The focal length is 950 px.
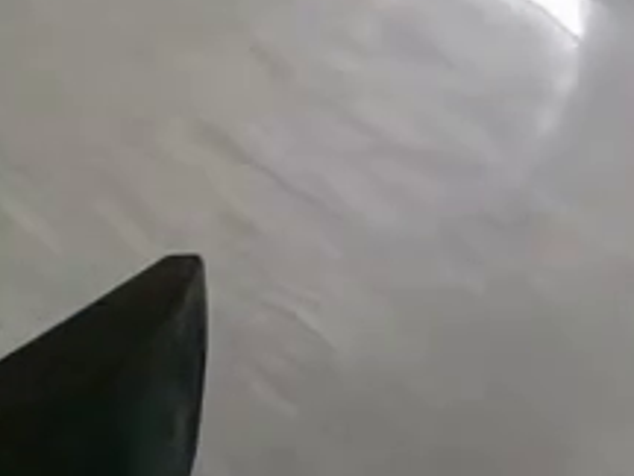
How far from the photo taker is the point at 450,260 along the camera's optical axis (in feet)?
0.82

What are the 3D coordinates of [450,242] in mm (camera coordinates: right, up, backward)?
(36, -1, -251)

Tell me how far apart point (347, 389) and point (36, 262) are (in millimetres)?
93

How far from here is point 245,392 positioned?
0.26 metres

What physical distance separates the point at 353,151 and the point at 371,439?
76 millimetres

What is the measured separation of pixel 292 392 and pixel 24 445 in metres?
0.19

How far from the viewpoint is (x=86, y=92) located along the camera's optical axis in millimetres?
267

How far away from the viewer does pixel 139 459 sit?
0.09 m

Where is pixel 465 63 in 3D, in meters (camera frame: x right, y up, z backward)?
(0.040, 0.047, -0.251)

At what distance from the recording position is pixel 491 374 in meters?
0.25

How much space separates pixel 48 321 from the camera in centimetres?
26.8

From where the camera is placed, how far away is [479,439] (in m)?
0.25

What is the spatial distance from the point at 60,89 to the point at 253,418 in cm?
10.7

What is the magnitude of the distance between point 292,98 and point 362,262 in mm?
49

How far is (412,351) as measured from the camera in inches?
9.94

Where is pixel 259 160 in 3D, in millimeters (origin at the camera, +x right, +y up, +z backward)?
(-16, 22, -259)

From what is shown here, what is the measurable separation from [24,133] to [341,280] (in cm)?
10.0

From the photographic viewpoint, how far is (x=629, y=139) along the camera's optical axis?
0.803ft
